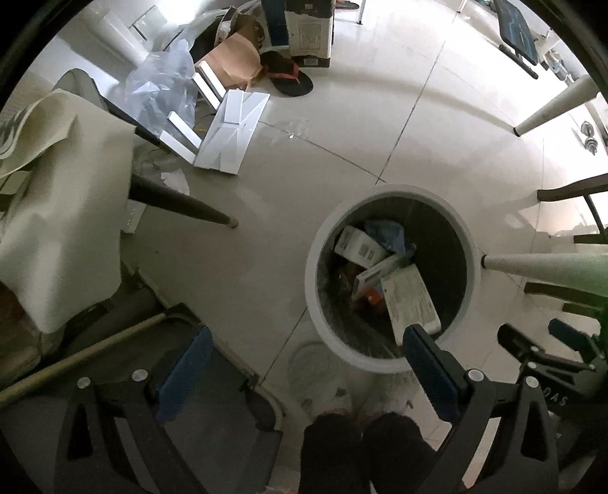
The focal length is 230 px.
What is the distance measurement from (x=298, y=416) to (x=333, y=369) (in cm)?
19.2

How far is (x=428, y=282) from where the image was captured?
1.216ft

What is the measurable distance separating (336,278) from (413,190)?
195 mm

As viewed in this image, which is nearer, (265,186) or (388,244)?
(388,244)

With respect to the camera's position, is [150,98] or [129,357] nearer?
[129,357]

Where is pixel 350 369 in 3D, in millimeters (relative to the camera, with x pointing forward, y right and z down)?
(506, 105, 264)

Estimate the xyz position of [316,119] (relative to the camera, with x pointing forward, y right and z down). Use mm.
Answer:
(530, 26, -361)

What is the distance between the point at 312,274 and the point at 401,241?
166mm

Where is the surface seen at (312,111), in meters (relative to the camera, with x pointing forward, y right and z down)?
(0.530, 0.016, -0.388)

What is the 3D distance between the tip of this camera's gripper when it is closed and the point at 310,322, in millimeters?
418

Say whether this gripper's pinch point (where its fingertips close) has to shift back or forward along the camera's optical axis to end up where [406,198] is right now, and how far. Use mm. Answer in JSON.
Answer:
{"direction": "forward", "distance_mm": 162}

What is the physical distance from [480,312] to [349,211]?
547 mm

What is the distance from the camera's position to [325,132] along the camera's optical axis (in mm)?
530

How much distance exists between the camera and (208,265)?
1.786 ft

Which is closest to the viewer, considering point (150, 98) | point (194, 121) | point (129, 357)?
point (129, 357)

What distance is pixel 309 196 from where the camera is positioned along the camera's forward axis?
20.97 inches

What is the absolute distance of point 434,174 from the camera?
52.1cm

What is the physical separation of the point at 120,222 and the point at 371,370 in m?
0.331

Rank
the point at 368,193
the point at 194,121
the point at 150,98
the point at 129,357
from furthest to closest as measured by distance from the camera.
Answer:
the point at 194,121 → the point at 150,98 → the point at 129,357 → the point at 368,193

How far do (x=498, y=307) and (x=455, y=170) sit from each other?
42.6 centimetres

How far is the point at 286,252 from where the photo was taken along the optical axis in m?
0.535

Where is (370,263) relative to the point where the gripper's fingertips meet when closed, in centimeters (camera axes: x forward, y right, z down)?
(22.2, 10.0, -2.7)

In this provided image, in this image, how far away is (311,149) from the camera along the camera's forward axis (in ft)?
1.743

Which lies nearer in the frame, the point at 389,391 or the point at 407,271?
the point at 407,271

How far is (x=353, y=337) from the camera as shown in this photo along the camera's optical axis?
1.078ft

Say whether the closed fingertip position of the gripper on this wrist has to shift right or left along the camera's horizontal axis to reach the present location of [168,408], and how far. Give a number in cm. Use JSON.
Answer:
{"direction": "left", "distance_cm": 4.8}

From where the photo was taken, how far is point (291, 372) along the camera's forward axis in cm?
52.4
